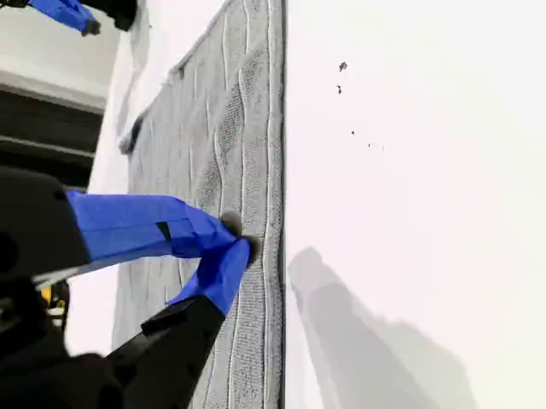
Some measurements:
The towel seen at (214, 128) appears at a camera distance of 9.4 in.
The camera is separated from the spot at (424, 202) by 4.5 in.
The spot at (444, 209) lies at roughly 4.3 in from the camera.
